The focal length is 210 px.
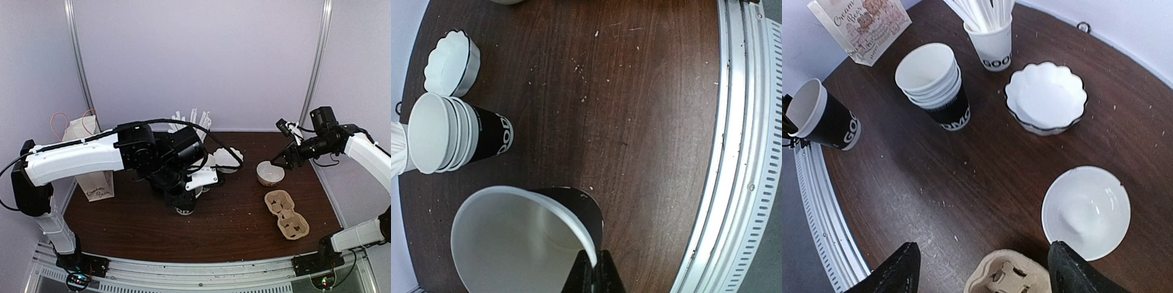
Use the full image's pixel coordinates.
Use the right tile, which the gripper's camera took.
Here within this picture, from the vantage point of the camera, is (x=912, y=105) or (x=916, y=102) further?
(x=912, y=105)

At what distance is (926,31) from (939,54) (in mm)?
351

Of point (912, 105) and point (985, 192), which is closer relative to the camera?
point (985, 192)

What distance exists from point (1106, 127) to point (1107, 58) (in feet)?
0.59

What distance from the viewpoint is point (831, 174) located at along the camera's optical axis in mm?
408

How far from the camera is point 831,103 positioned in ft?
0.75

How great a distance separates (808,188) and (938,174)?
1.287 feet

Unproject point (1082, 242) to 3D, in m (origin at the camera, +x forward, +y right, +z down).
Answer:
(0.238, 0.140, 0.133)

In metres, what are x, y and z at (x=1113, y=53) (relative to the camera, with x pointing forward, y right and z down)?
(0.373, 0.302, -0.208)

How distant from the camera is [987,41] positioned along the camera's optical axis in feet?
1.08

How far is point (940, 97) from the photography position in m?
0.28

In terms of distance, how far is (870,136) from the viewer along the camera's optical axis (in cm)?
42.1

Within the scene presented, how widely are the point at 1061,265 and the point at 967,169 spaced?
0.27 metres

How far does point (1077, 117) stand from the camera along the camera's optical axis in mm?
292

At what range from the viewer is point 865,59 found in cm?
50.8

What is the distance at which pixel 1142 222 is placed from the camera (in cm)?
24.0
